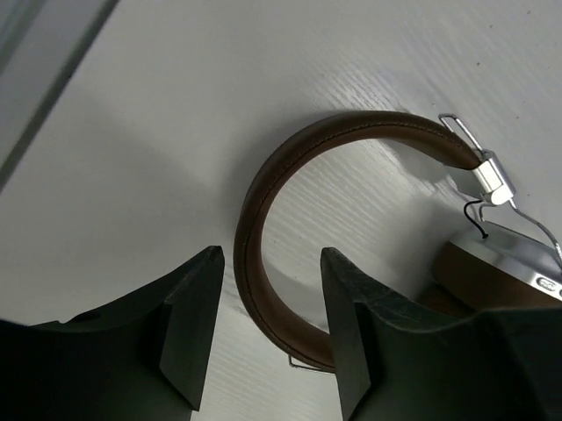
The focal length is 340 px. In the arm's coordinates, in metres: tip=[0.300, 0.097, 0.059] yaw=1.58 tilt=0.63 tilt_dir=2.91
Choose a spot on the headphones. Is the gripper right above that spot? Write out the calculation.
Headphones: at (490, 267)
Where the gripper would land: (263, 234)
Offset right in the picture ≈ 0.116 m
Offset up in the picture ≈ -0.019 m
Picture right, in the arm's axes = (cos(yaw), sin(yaw)) = (cos(1.58), sin(1.58)) = (-0.009, 1.000)
Picture up, in the arm's axes = (-sin(yaw), cos(yaw)) = (-1.000, -0.009)
Move = offset right * picture right + offset up * picture up = 0.116 * (-0.009, 1.000) + (-0.019) * (-1.000, -0.009) = (0.018, 0.116) m
Target = tip + move = (0.300, 0.097) + (0.018, 0.116) = (0.318, 0.213) m
Distance to move = sqrt(0.018^2 + 0.116^2) = 0.117 m
Lined up (within 0.02 m)? 0.117 >= 0.02, so no
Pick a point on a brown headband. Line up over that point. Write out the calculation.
Brown headband: at (303, 341)
Where the gripper would land: (263, 234)
Offset right in the picture ≈ 0.021 m
Offset up in the picture ≈ -0.068 m
Picture right, in the arm's axes = (cos(yaw), sin(yaw)) = (cos(1.58), sin(1.58)) = (-0.009, 1.000)
Picture up, in the arm's axes = (-sin(yaw), cos(yaw)) = (-1.000, -0.009)
Move = offset right * picture right + offset up * picture up = 0.021 * (-0.009, 1.000) + (-0.068) * (-1.000, -0.009) = (0.068, 0.022) m
Target = tip + move = (0.300, 0.097) + (0.068, 0.022) = (0.368, 0.119) m
Distance to move = sqrt(0.068^2 + 0.022^2) = 0.071 m
Lined up before moving (within 0.02 m)? 0.071 >= 0.02, so no
